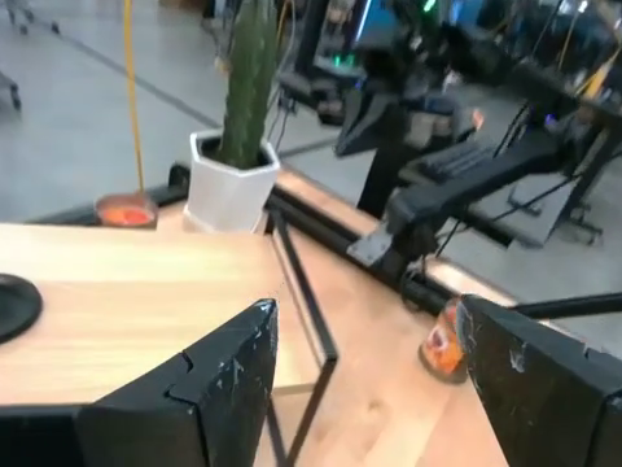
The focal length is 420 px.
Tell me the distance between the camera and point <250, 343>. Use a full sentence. The scene depth at point <250, 343> is 0.08 m.
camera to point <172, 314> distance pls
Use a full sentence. Looking through the camera, point <172, 314> is about 0.35 m away.
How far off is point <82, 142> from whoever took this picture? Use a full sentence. In this image, the depth of point <82, 142> is roughly 2.60 m.
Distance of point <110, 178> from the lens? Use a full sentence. The z-distance from the camera to point <110, 178> is 2.36 m.
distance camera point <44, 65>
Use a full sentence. In camera coordinates, point <44, 65> has a depth of 3.40 m.
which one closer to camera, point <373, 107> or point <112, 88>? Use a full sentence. Between point <373, 107> and point <112, 88>, the lens is nearest to point <373, 107>.
